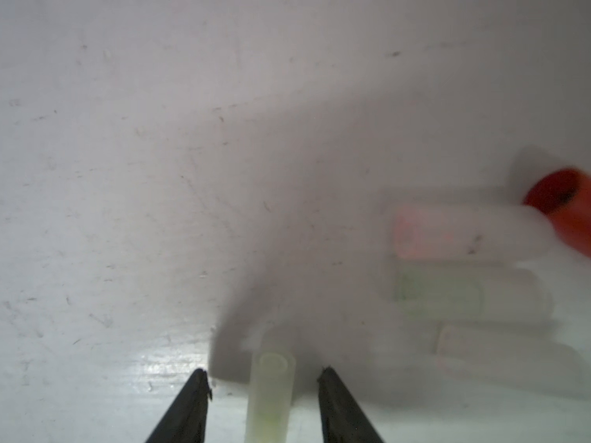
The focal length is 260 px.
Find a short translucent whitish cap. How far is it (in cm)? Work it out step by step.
Position in the image: (514, 361)
Endpoints: (513, 387), (523, 335)
Size in pixels = √((523 − 513)² + (387 − 335)²) = 53 px
Actual size ≈ 1.8 cm
Distance = focal length × actual size / size in pixels = 260 × 1.8 / 53 = 8.8 cm
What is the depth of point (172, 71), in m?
0.086
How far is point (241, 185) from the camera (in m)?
0.089
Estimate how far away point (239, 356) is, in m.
0.100
